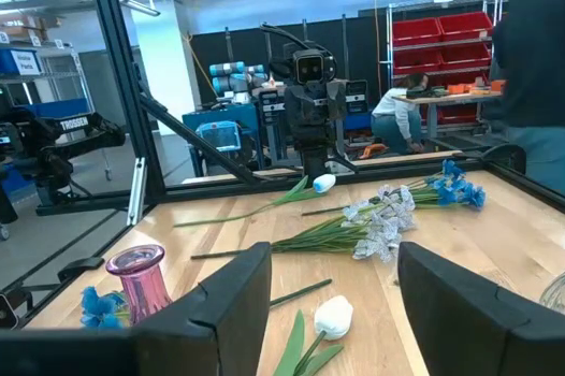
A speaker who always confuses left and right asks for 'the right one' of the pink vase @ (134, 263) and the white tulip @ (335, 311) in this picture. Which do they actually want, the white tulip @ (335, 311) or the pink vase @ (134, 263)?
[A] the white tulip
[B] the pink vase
[B]
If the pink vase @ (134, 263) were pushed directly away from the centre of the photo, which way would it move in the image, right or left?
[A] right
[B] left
[B]
